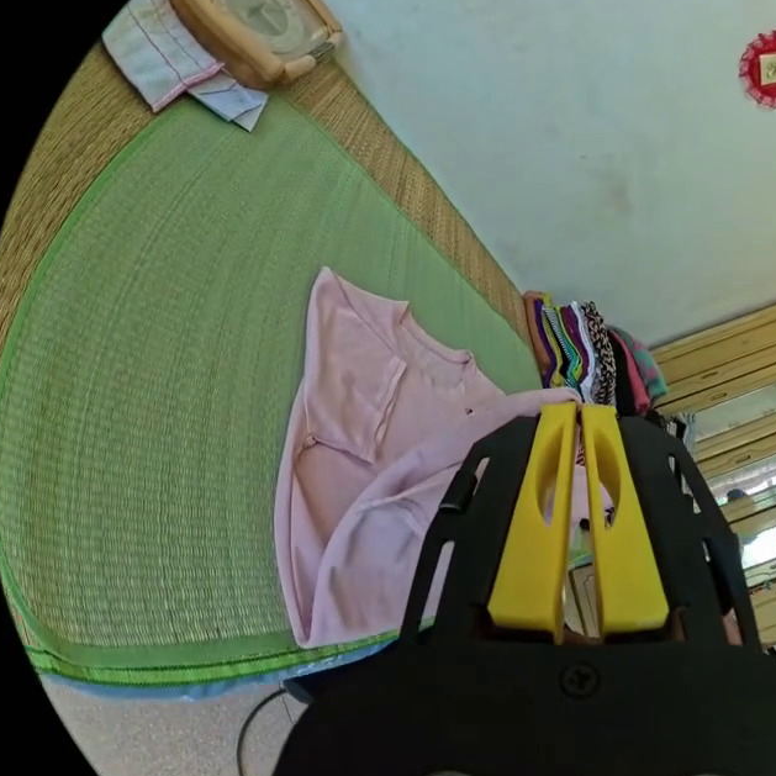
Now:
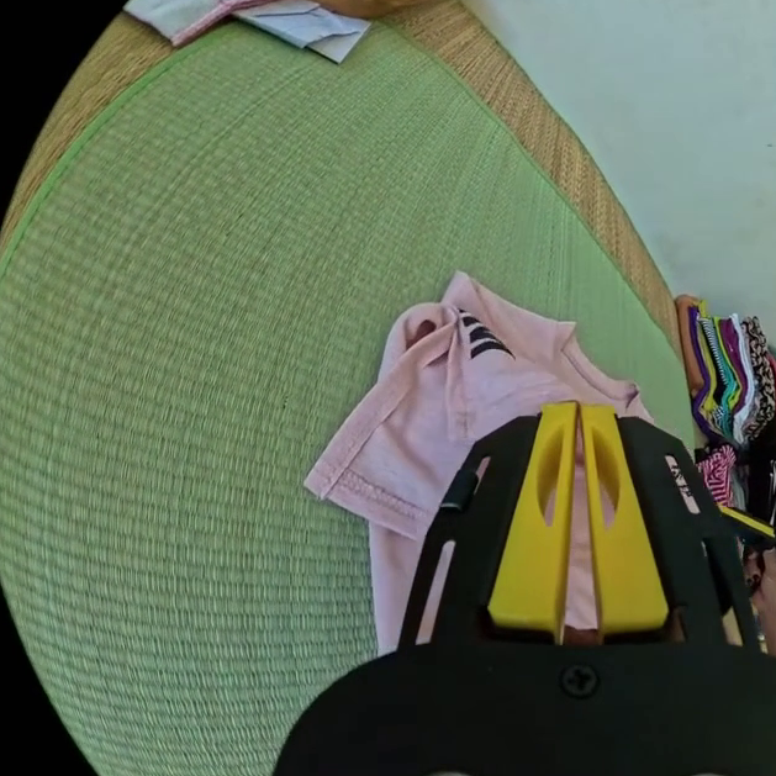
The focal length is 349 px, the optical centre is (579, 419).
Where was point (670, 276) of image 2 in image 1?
[514, 275]
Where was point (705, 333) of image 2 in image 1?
[548, 320]
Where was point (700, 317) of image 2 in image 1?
[544, 307]
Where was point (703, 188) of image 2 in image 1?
[531, 197]
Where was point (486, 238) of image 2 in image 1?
[343, 248]
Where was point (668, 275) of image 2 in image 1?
[512, 274]
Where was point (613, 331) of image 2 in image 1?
[449, 314]
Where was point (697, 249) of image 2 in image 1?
[534, 250]
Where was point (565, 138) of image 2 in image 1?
[411, 168]
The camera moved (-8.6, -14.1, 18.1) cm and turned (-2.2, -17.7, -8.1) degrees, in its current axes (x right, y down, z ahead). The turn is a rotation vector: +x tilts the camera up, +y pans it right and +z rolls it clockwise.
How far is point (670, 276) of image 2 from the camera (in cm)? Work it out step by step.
Match in image 1: (514, 275)
Lens distortion: too large to triangulate
Depth by eye ≈ 120.7 cm
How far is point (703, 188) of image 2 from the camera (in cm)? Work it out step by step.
Match in image 1: (531, 197)
Lens distortion: too large to triangulate
Depth by eye ≈ 82.6 cm
